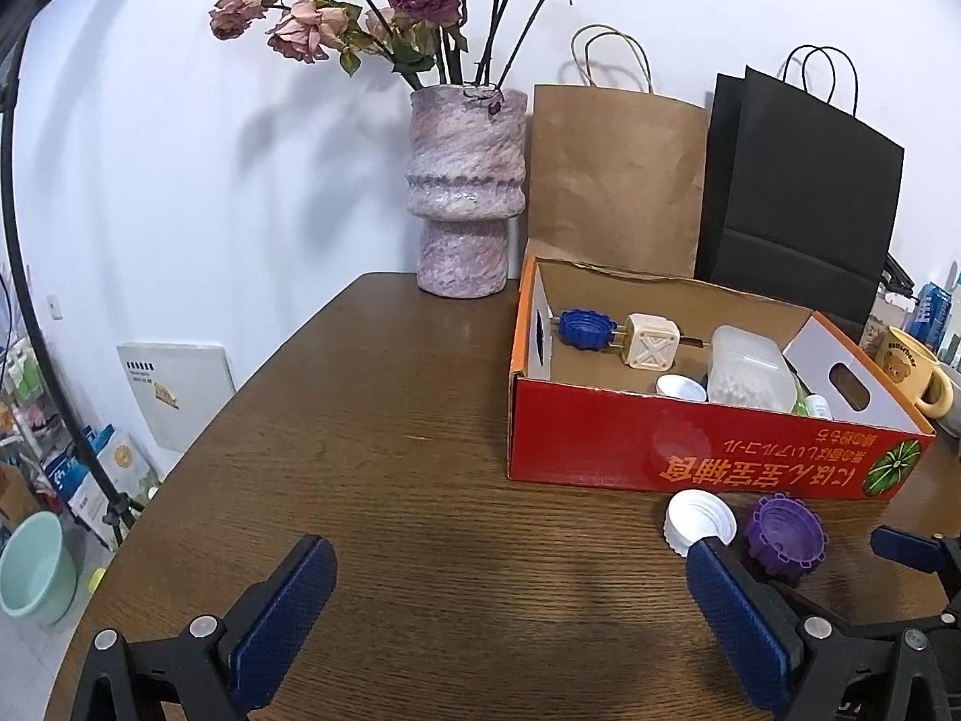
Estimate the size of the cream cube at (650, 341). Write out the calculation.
True size ≈ 4.7 cm
Opposite edges: (647, 369), (654, 315)
Size in the image = √((654 - 647)² + (369 - 315)²) = 54 px
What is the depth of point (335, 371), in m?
0.318
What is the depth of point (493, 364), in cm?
34.0
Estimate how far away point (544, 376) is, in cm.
28.1
